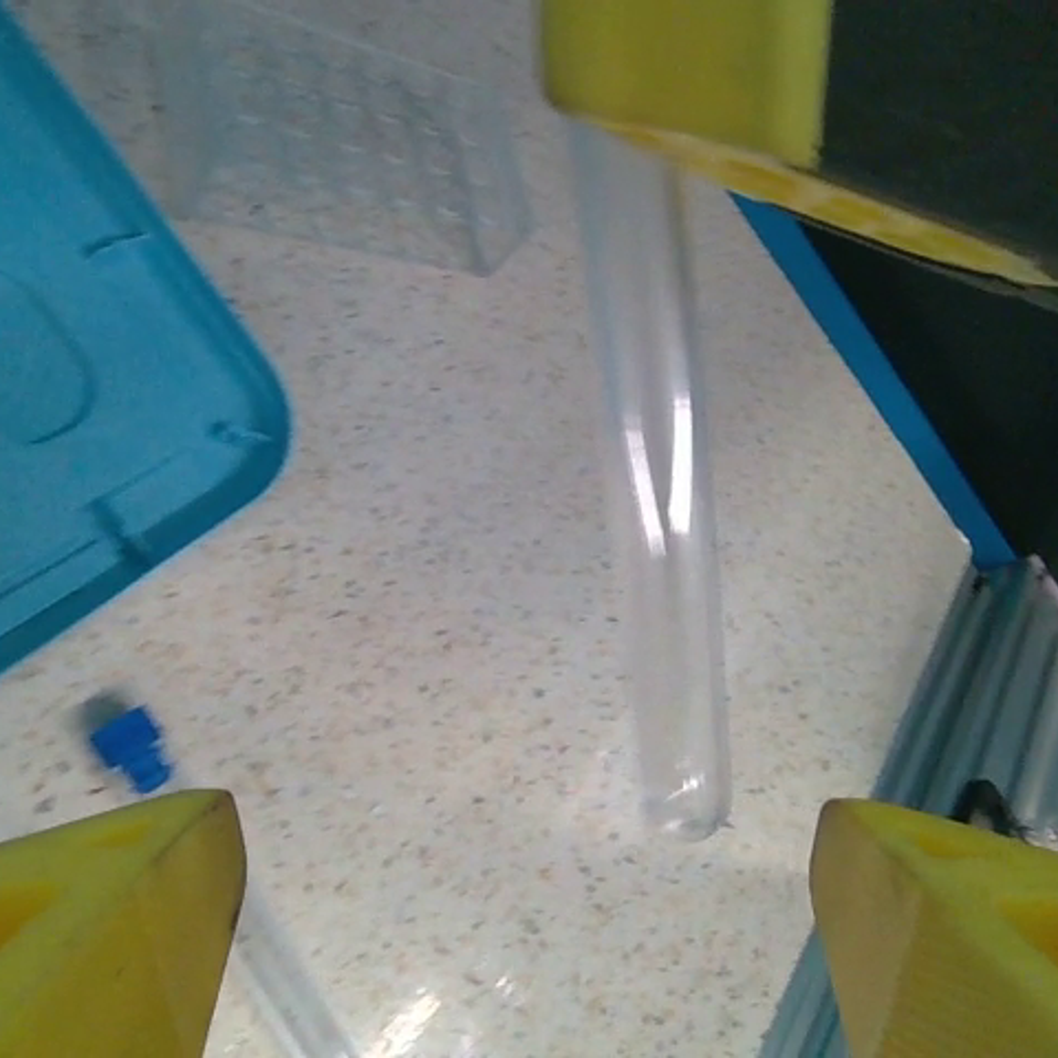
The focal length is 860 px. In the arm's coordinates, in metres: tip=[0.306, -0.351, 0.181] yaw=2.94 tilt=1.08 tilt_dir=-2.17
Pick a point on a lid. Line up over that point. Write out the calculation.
Lid: at (45, 406)
Spot straight below the gripper: (141, 909)
Error right in the image ≈ -0.053 m
Error up in the image ≈ 0.126 m
Image right, in the arm's axes = (cos(yaw), sin(yaw)) = (cos(2.94), sin(2.94)) = (-0.980, 0.200)
Image up, in the arm's axes = (-sin(yaw), cos(yaw)) = (-0.200, -0.980)
Move = error right × image right + error up × image up = -0.053 × (-0.980, 0.200) + 0.126 × (-0.200, -0.980) = (0.027, -0.134) m
New position = tip + move = (0.306, -0.351) + (0.027, -0.134) = (0.333, -0.485) m
Length of the move = √(0.027² + (-0.134)²) = 0.137 m
Lined up before the move (within 0.02 m)? 0.137 ≥ 0.02, so no
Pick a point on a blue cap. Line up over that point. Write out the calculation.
Blue cap: at (128, 739)
Spot straight below the gripper: (141, 909)
Error right in the image ≈ -0.013 m
Error up in the image ≈ 0.039 m
Image right, in the arm's axes = (cos(yaw), sin(yaw)) = (cos(2.94), sin(2.94)) = (-0.980, 0.200)
Image up, in the arm's axes = (-sin(yaw), cos(yaw)) = (-0.200, -0.980)
Move = error right × image right + error up × image up = -0.013 × (-0.980, 0.200) + 0.039 × (-0.200, -0.980) = (0.005, -0.041) m
New position = tip + move = (0.306, -0.351) + (0.005, -0.041) = (0.311, -0.392) m
Length of the move = √(0.005² + (-0.041)²) = 0.041 m
Lined up before the move (within 0.02 m)? 0.041 ≥ 0.02, so no
